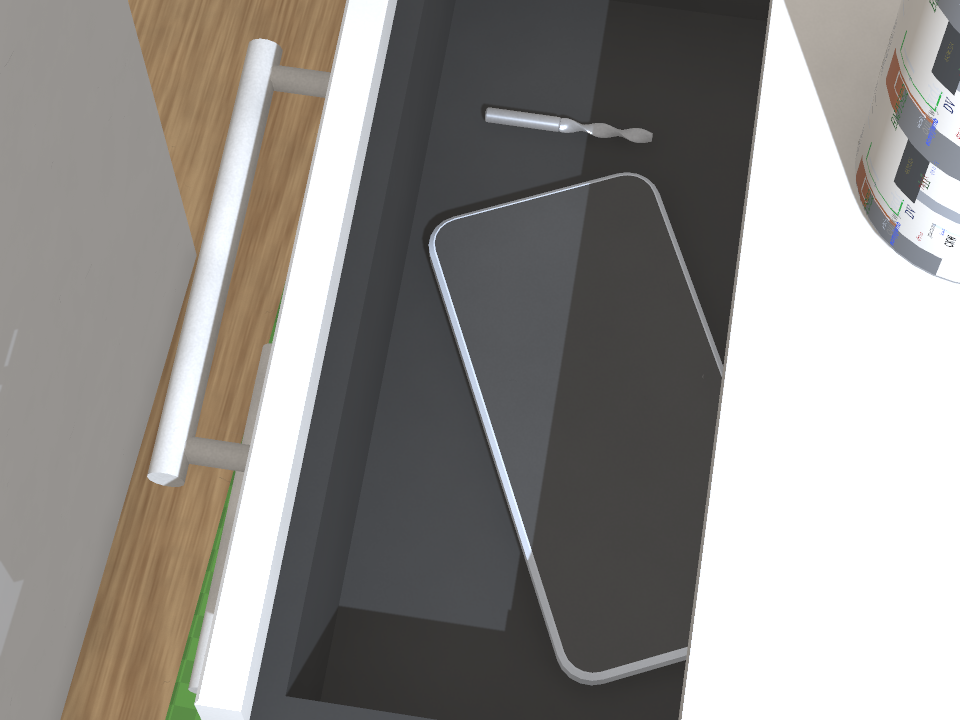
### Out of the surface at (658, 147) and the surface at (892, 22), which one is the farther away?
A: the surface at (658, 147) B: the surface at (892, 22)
A: the surface at (658, 147)

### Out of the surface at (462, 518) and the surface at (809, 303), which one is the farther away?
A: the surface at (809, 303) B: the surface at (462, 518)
B: the surface at (462, 518)

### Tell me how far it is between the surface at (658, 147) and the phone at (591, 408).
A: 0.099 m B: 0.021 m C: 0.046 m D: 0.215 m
A: 0.099 m

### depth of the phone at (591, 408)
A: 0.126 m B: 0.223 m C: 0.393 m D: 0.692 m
D: 0.692 m

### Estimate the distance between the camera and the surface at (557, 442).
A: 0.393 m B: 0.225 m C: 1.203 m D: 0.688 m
D: 0.688 m

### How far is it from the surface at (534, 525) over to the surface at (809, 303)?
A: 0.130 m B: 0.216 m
A: 0.130 m

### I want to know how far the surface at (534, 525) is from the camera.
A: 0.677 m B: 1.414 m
A: 0.677 m

